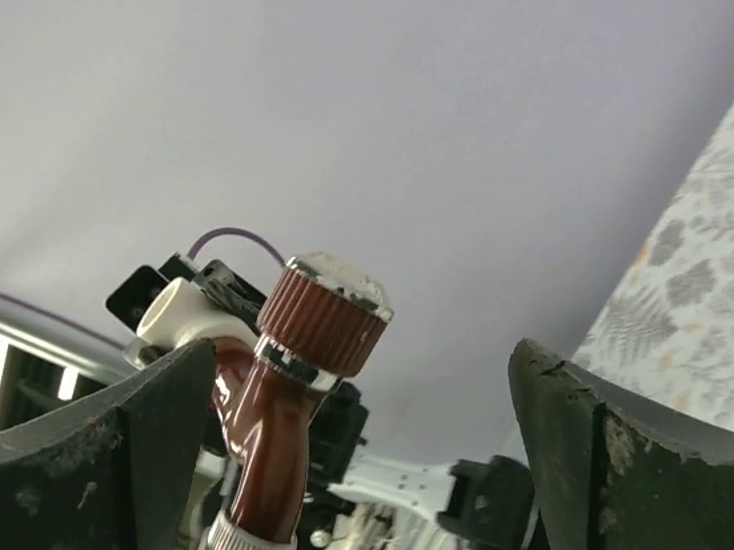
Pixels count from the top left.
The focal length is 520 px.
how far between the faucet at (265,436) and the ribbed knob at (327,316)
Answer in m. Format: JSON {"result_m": 0.039}
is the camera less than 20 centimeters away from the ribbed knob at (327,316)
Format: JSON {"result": true}
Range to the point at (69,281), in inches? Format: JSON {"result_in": 32.3}
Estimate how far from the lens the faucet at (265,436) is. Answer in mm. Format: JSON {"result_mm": 149}
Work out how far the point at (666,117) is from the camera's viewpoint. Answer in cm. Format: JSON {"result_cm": 67.1}
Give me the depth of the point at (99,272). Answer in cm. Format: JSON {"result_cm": 81.2}
